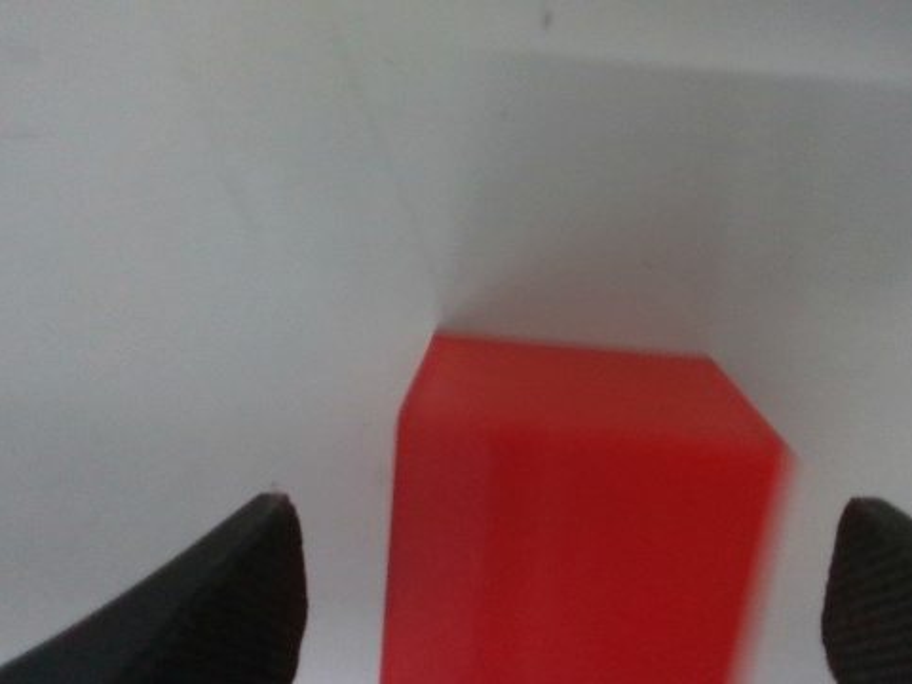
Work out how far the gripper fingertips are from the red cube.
about 1.2 centimetres
